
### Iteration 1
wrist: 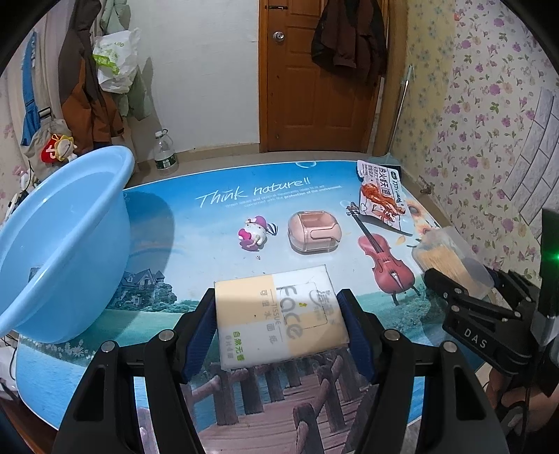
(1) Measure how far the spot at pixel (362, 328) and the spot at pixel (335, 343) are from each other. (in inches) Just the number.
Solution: 0.7
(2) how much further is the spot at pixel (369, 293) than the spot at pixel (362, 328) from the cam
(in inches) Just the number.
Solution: 3.5
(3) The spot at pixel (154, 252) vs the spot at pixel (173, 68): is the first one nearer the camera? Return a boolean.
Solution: True

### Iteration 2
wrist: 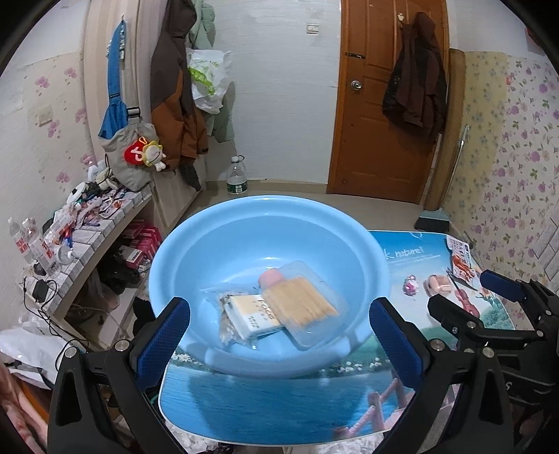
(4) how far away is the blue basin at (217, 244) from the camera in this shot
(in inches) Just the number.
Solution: 11.5
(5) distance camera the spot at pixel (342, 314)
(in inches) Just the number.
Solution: 8.6
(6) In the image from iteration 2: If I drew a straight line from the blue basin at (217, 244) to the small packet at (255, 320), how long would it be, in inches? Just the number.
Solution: 5.2
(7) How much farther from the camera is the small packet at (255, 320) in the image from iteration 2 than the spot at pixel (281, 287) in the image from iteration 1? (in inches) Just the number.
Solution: 3.7
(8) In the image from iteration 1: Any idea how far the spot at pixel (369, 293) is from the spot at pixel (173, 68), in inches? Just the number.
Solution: 60.9
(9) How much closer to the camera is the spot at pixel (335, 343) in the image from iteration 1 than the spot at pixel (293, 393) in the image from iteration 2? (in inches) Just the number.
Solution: 3.6
